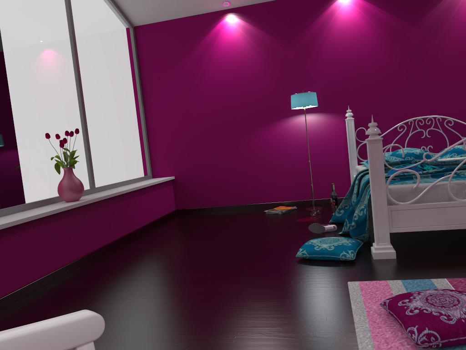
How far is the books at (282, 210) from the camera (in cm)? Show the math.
Endpoints: (264, 211), (296, 208)
Real size ≈ 38.1 cm
Size in the image = √((296 − 264)² + (211 − 208)²) = 32 px
Focal length ≈ 400 px
Distance from the camera = focal length × real size ÷ size in the image = 400 × 38.1 ÷ 32 = 476.2 cm
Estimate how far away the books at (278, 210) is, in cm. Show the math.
Endpoints: (264, 211), (296, 208)
Real size ≈ 38.4 cm
Size in the image = √((296 − 264)² + (211 − 208)²) = 32 px
Distance from the camera = focal length × real size ÷ size in the image = 400 × 38.4 ÷ 32 = 480.0 cm
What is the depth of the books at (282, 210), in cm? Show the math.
Endpoints: (264, 211), (296, 209)
Real size ≈ 37.4 cm
Size in the image = √((296 − 264)² + (211 − 209)²) = 32 px
Distance from the camera = focal length × real size ÷ size in the image = 400 × 37.4 ÷ 32 = 467.5 cm
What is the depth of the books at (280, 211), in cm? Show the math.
Endpoints: (264, 211), (297, 208)
Real size ≈ 38.7 cm
Size in the image = √((297 − 264)² + (211 − 208)²) = 33 px
Distance from the camera = focal length × real size ÷ size in the image = 400 × 38.7 ÷ 33 = 469.1 cm
